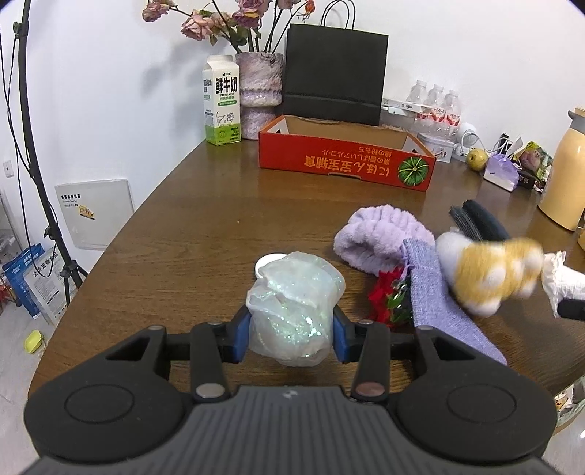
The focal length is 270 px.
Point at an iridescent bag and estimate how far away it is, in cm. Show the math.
Pixel: (293, 311)
Edge pixels: (246, 298), (333, 317)
Span in the image = sqrt((333 - 246)^2 + (317 - 298)^2) = 89 px
Physical span ≈ 4.2 cm
Depth = focal length * physical span / span in the image = 270 * 4.2 / 89 = 12.7 cm
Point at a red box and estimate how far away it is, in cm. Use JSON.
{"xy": [347, 164], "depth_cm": 46.3}
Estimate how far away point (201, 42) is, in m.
0.602
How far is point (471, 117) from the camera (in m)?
0.712
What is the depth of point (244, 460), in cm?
3.7
